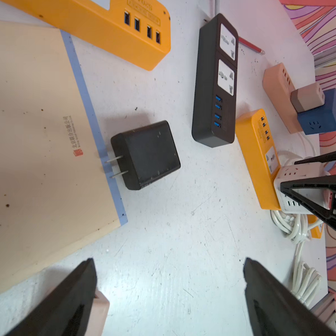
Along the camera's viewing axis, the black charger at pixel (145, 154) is 164mm out.
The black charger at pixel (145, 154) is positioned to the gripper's left.
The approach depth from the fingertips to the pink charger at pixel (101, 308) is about 13mm.
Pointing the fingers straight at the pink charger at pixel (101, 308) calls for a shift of 47mm left and 56mm down.
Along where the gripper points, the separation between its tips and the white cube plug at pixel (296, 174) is 182mm.
